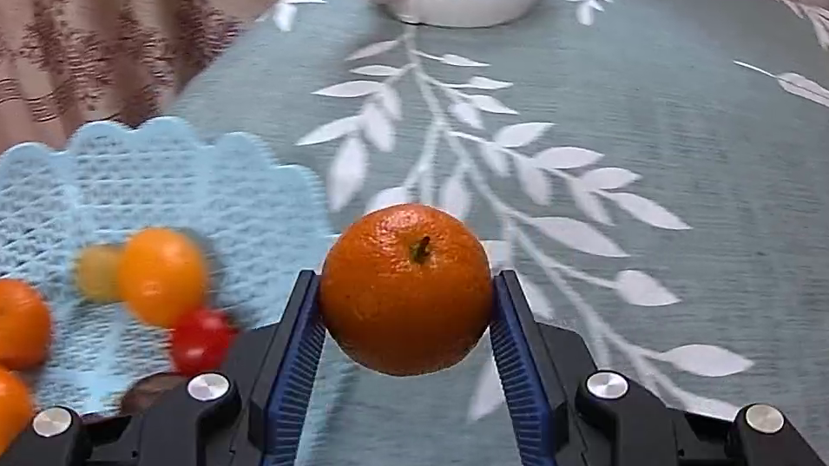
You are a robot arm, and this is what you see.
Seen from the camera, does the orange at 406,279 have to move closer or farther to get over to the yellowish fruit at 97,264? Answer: farther
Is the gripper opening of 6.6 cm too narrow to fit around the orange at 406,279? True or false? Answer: False.
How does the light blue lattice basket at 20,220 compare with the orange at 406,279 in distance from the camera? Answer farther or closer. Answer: farther
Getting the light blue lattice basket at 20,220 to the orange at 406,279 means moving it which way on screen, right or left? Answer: right
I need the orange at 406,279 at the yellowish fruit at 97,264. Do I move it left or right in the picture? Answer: left
